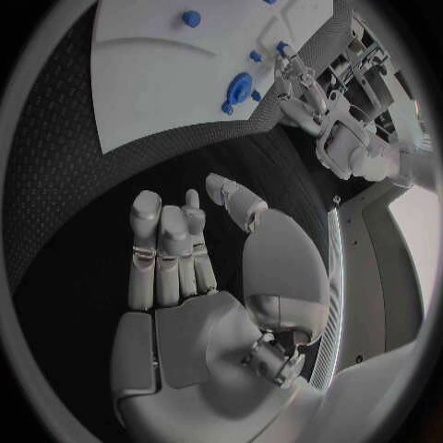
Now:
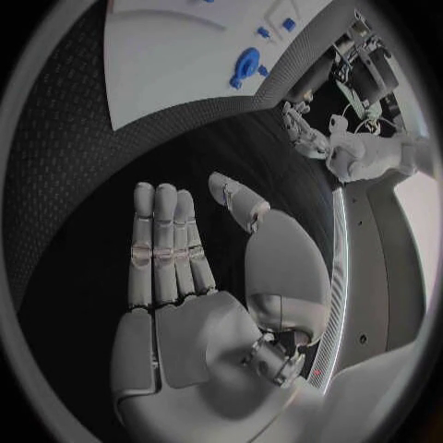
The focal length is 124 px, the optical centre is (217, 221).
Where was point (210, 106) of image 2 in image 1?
[202, 131]
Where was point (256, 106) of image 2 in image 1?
[250, 130]
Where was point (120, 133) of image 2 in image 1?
[110, 155]
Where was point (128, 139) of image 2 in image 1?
[119, 162]
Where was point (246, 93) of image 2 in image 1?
[240, 118]
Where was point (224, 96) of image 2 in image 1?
[216, 121]
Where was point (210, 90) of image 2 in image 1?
[202, 116]
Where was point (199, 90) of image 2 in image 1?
[190, 116]
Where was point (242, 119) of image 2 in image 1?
[239, 141]
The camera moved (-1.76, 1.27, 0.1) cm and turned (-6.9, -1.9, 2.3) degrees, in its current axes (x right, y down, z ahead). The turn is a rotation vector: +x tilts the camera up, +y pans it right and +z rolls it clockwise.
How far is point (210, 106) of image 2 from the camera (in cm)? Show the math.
Match in image 1: (202, 131)
Lens distortion: too large to triangulate
Estimated depth ≈ 23.4 cm
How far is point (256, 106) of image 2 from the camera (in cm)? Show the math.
Match in image 1: (250, 130)
Lens distortion: too large to triangulate
Estimated depth ≈ 41.5 cm
